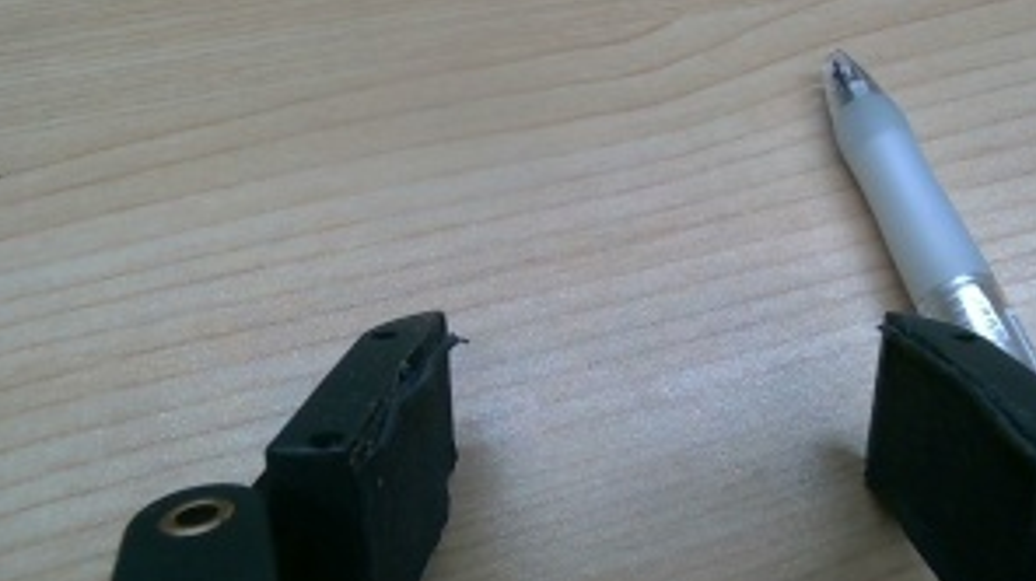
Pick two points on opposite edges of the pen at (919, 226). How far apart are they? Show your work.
Physical span ~ 1.1 cm
Edge pixels: (888, 244), (952, 209)
Span in the image = sqrt((952 - 888)**2 + (244 - 209)**2) = 73 px
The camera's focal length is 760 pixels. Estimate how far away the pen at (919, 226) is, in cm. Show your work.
Distance = focal length * physical span / span in the image = 760 * 1.1 / 73 = 11.5 cm
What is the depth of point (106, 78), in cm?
14.6
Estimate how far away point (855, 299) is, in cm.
12.1
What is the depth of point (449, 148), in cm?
13.6
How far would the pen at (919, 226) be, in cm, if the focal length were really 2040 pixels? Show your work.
Distance = focal length * physical span / span in the image = 2040 * 1.1 / 73 = 30.7 cm
